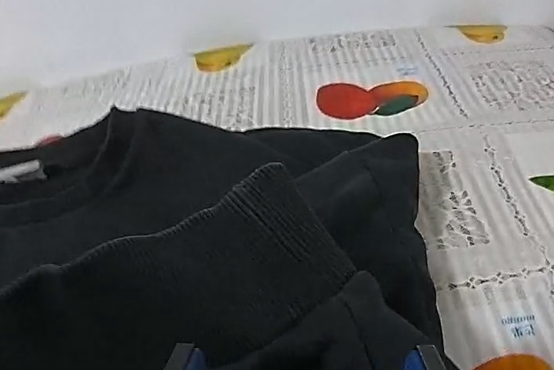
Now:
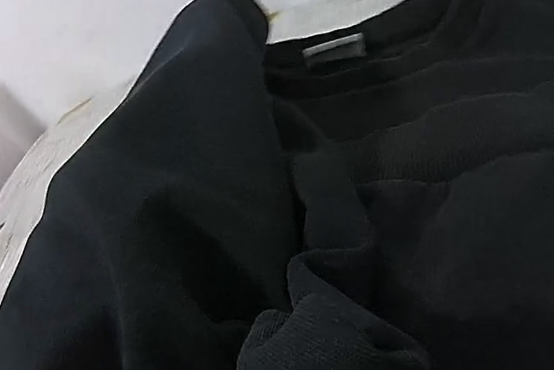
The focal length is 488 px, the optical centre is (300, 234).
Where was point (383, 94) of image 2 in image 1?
[22, 220]
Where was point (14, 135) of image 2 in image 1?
out of view
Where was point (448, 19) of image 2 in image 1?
[95, 150]
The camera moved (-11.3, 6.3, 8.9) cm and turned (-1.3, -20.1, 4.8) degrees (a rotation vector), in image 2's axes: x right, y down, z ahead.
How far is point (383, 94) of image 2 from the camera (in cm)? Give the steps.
In image 1: (22, 220)
Lens distortion: too large to triangulate
Depth by eye ≈ 23.0 cm
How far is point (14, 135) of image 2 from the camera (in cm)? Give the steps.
In image 1: out of view, so can't triangulate
Depth by eye ≈ 52.2 cm
